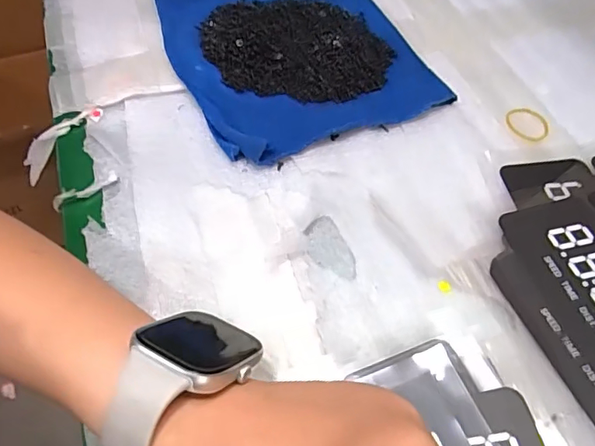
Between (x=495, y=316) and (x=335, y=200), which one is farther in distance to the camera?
(x=335, y=200)

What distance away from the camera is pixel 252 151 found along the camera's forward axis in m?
0.31

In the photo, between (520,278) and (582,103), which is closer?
(520,278)

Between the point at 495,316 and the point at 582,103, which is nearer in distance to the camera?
the point at 495,316

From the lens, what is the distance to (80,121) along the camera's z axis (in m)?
0.34

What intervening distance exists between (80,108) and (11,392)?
2.943 feet

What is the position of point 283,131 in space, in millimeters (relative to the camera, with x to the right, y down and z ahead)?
(-9, -58, 325)

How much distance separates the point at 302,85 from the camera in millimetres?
350

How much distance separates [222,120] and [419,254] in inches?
5.99

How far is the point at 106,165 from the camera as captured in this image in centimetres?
31.8

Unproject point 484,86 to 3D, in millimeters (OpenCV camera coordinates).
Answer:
(134, -98, 364)

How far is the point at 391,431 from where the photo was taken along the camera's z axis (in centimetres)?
16.1

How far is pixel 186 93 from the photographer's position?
1.161 feet

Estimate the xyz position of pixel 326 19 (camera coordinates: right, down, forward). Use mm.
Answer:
(23, -158, 393)

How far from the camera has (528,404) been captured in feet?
0.75

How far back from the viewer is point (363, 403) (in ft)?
0.58

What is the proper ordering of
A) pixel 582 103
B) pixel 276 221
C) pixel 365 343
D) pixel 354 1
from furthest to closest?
pixel 354 1
pixel 582 103
pixel 276 221
pixel 365 343

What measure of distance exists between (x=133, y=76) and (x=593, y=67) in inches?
13.07

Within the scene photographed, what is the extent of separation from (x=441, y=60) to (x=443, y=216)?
0.14 metres

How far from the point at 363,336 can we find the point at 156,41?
0.27m

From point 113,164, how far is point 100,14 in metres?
0.15

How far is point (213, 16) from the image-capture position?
1.261 feet

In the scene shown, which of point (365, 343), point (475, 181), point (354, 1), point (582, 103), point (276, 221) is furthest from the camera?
point (354, 1)
